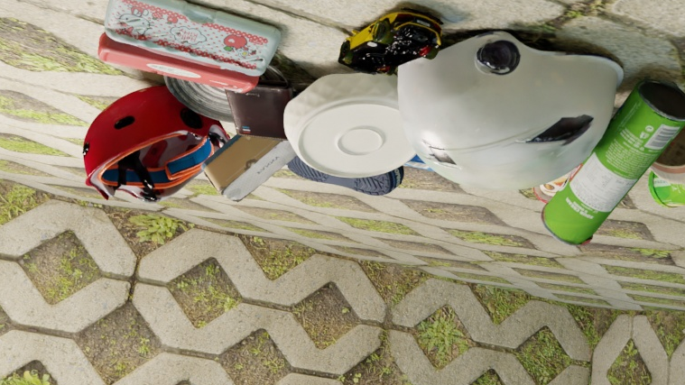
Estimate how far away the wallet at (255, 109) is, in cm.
114.3
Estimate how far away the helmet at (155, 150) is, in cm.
127.4
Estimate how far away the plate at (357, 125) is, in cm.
112.3
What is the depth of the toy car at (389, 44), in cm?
91.4
